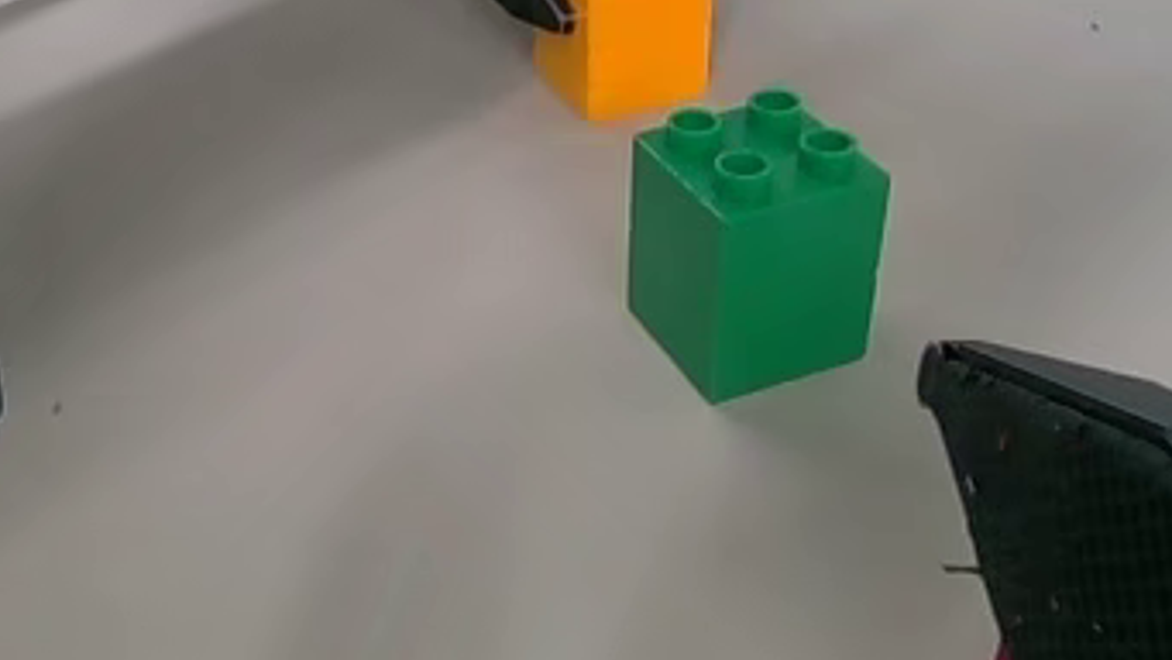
What distance separates the green cube at pixel (754, 201) from the camera? Measure in mm.

216 millimeters.

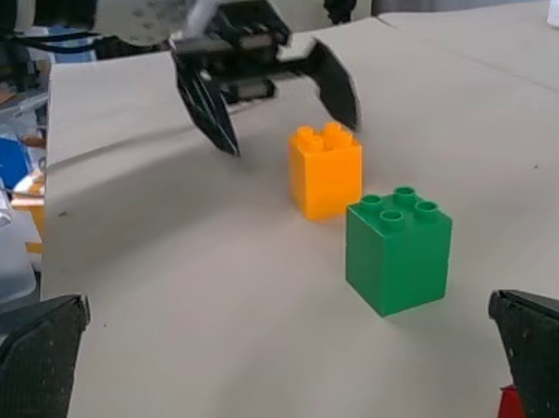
What distance separates the green cube at pixel (398, 235) from the camera? Measure in mm.

225 millimeters.

